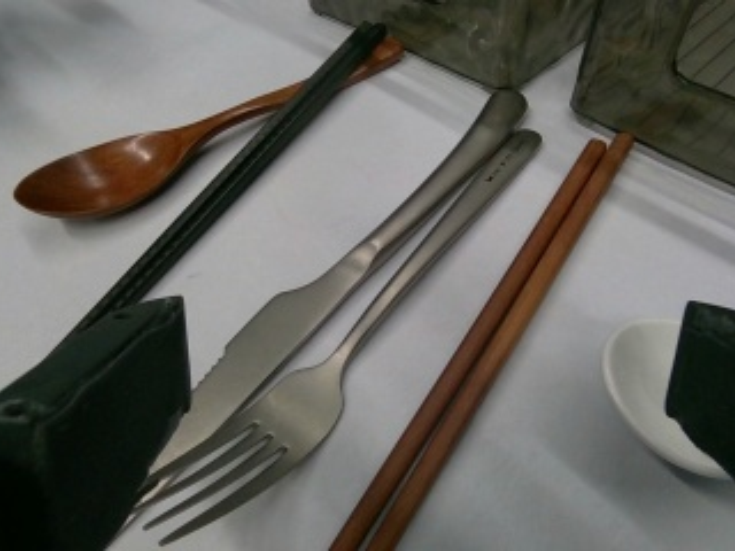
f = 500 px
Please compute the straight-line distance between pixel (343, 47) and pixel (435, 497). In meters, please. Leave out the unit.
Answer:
0.207
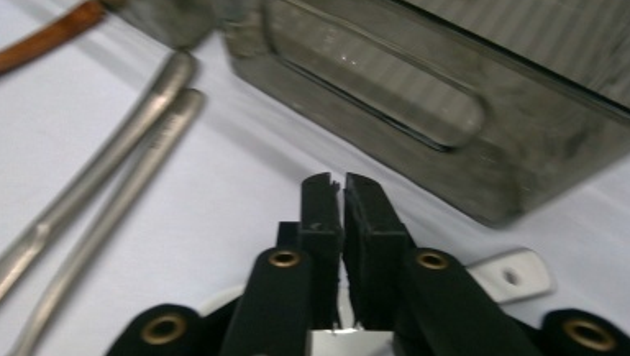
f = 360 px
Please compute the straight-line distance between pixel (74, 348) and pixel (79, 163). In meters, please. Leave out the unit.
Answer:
0.080
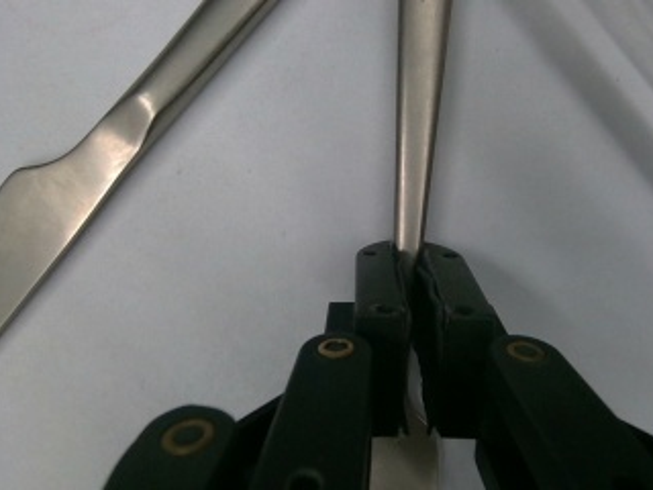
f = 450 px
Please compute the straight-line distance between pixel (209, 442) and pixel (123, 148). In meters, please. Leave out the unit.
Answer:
0.079
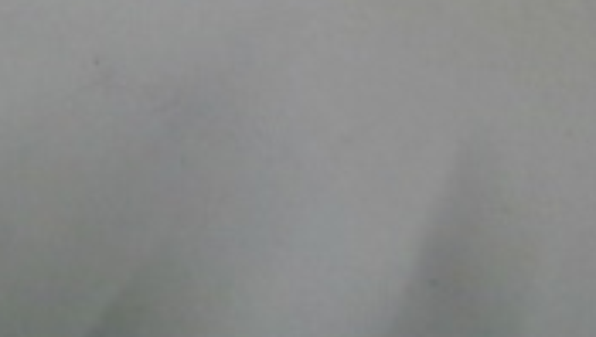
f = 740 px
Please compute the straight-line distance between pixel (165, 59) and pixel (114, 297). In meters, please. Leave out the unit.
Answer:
0.055
